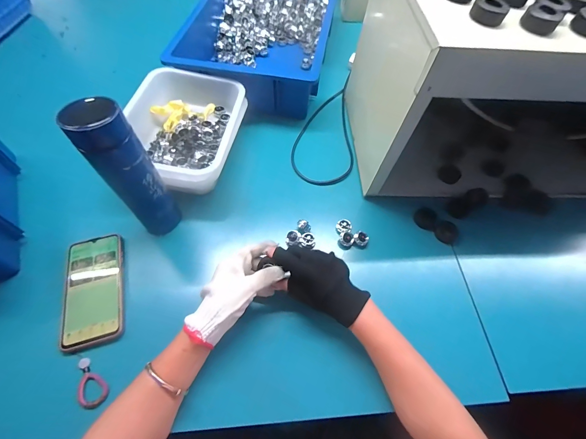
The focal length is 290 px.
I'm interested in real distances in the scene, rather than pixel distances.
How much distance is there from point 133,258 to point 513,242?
70.3 cm

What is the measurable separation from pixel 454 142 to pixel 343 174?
0.24 m

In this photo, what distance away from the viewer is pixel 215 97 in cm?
63.4

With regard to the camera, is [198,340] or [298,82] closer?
[198,340]

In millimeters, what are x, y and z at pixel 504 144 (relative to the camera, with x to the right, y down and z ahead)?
(471, -168, 627)

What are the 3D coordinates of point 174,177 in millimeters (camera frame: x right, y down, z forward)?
(-191, -69, 468)

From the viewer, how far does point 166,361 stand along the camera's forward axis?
351 millimetres

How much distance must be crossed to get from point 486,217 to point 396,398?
0.37 meters

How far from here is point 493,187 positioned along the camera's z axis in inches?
21.47

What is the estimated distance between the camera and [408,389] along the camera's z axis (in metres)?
0.35

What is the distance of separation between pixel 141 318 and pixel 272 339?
282mm

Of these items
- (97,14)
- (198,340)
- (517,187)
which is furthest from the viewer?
(97,14)

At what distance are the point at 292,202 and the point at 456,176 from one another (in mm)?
328

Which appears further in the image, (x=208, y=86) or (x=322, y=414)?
(x=208, y=86)

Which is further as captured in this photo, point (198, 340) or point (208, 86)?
point (208, 86)

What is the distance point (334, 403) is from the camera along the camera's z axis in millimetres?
399

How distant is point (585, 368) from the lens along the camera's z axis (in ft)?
1.55

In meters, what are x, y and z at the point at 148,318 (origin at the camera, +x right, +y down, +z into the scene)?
(-0.278, 0.190, 0.554)

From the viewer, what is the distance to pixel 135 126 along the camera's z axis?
0.53 meters

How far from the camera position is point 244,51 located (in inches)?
29.83

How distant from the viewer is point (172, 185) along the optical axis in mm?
478

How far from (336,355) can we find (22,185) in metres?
0.67

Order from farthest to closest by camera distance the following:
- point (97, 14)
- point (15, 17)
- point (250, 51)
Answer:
point (97, 14) > point (15, 17) > point (250, 51)
